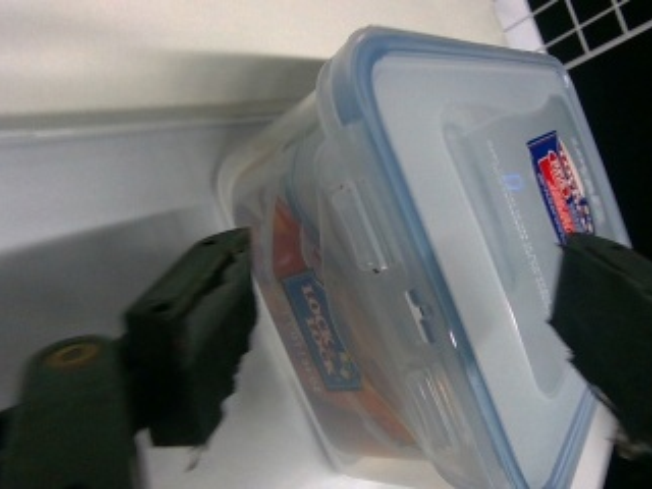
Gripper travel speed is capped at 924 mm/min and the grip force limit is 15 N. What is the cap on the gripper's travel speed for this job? The gripper's travel speed is capped at 924 mm/min.
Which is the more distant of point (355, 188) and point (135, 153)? Point (135, 153).
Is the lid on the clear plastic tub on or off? It's on.
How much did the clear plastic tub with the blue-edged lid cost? The photo doesn't show a price, so I can't tell what it cost.
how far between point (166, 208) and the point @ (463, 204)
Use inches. 3.2 inches.
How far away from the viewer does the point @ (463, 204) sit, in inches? 3.8 inches.
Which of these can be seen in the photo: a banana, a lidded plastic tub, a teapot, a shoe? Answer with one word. Tub
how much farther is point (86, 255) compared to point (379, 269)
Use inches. 1.1 inches.
